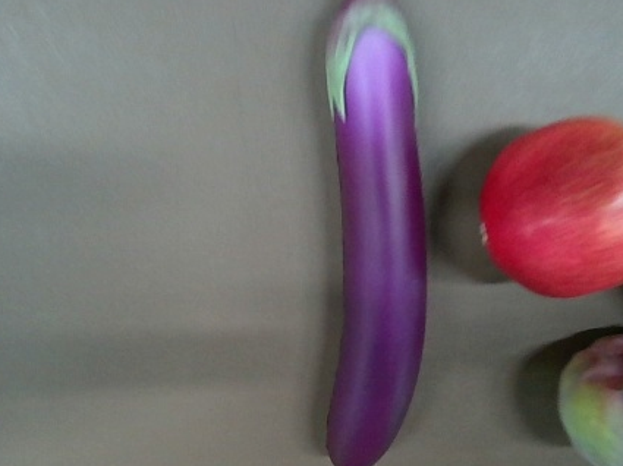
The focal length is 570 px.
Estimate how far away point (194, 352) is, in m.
0.302
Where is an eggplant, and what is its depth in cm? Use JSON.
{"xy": [368, 57], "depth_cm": 23.1}
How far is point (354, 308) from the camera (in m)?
0.268
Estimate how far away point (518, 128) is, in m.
0.280
